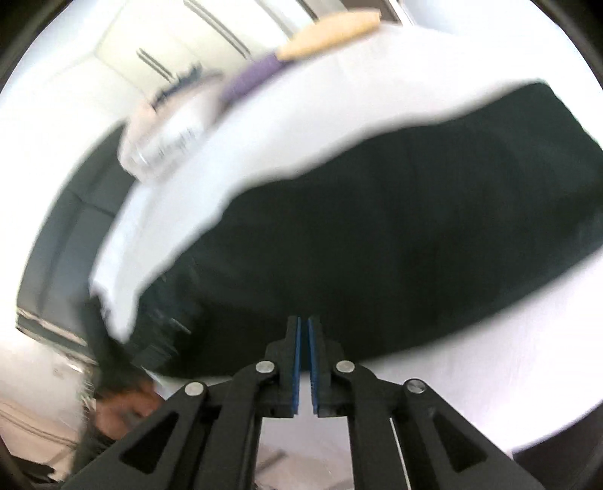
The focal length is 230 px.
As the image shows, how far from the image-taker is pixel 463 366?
122 mm

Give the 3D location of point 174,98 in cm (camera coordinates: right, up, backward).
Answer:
(-64.0, 80.3, -82.2)

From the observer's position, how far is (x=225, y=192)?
465 millimetres

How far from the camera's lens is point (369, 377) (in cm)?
7.4

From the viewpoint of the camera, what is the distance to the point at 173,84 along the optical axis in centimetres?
83.0

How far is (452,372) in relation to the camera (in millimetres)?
126

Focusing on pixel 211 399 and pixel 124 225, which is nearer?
pixel 211 399

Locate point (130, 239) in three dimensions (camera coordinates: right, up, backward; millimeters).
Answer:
(-887, 99, -960)

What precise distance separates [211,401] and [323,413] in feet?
0.126

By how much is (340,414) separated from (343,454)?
0.413 feet

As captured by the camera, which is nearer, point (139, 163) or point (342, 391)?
point (342, 391)

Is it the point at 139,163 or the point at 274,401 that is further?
the point at 139,163

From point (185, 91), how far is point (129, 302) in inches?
41.62

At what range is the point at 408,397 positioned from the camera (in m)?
0.061

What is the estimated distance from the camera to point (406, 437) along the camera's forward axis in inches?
2.04

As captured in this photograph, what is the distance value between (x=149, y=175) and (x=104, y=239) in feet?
1.851

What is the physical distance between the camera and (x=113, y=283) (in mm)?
815

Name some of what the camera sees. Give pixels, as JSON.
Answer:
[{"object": "jeans", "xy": [395, 226]}, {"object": "dark sofa", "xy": [65, 226]}]
